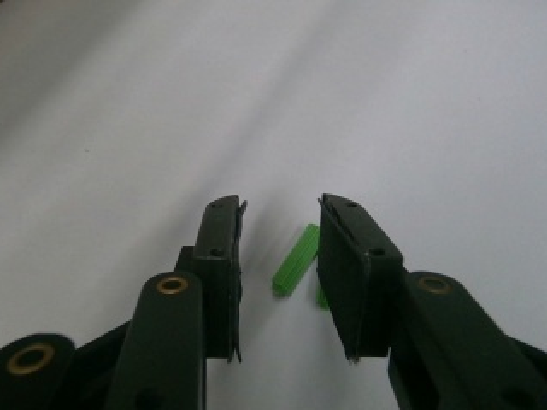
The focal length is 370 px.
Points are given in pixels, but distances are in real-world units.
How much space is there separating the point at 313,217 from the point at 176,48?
0.092 m

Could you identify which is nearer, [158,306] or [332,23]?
[158,306]

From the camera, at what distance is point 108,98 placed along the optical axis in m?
0.145

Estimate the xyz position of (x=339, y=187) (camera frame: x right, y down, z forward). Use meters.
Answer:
(0.023, -0.006, 0.136)

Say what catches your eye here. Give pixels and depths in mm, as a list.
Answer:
- small green plastic peg (294,260): 124 mm

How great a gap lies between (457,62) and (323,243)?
0.109 meters

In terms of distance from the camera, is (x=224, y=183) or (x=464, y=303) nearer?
(x=464, y=303)

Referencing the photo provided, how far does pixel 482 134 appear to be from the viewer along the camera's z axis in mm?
145

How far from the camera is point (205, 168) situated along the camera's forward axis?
13.6 centimetres

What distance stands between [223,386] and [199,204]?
0.198ft

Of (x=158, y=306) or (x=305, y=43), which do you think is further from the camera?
(x=305, y=43)

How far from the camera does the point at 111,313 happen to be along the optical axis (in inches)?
4.63

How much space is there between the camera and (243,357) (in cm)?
11.5

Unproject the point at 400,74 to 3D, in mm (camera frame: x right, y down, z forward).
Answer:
(51, -53, 154)

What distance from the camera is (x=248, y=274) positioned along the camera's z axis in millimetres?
124

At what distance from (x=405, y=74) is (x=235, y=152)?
0.251 feet

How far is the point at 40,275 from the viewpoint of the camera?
0.120 meters

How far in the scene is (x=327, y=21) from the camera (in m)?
0.162
